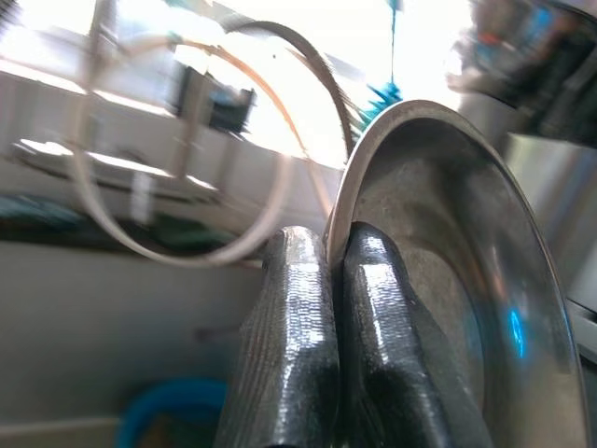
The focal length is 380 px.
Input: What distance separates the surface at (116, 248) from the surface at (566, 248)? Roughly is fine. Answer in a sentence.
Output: The surface at (566, 248) lies at a distance from the surface at (116, 248) of about 0.45 m.
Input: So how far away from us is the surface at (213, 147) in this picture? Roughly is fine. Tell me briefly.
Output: The surface at (213, 147) is at a depth of 0.41 m.
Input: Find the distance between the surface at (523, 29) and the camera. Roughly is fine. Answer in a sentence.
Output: Measured from the camera, the surface at (523, 29) is 0.39 m away.
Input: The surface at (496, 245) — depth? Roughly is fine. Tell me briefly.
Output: The depth at the surface at (496, 245) is 0.20 m.
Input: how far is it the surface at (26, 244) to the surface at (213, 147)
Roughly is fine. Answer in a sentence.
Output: As the crow flies, the surface at (26, 244) to the surface at (213, 147) is 0.20 m.
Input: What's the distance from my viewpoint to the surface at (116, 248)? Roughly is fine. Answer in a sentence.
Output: The picture puts the surface at (116, 248) at a depth of 0.37 m.
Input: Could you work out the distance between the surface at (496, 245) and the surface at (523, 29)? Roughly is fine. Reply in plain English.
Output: Straight-line distance, the surface at (496, 245) to the surface at (523, 29): 0.32 m.
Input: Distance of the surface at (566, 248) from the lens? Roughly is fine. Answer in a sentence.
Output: The range from the camera to the surface at (566, 248) is 0.37 m.
